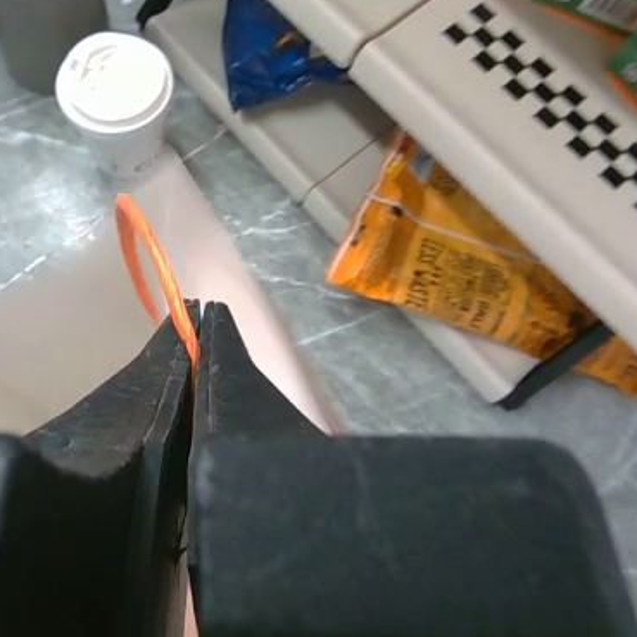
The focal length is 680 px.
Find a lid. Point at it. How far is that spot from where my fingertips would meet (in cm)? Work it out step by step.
Where the fingertips would meet: pixel (202, 317), depth ≈ 14.9 cm
Lid: pixel (116, 76), depth ≈ 51.9 cm
Ahead = object depth - fingertip depth = 51.9 - 14.9 = 37.0 cm
Right of the fingertips ≈ -7.9 cm
Down from the fingertips ≈ -13.7 cm
Straight-line distance = √(ahead² + right² + down²) = √(37.0² + (-7.9)² + (-13.7)²) = 40.2 cm
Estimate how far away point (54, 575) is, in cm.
4.1
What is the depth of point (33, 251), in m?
0.588
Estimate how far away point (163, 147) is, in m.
0.628
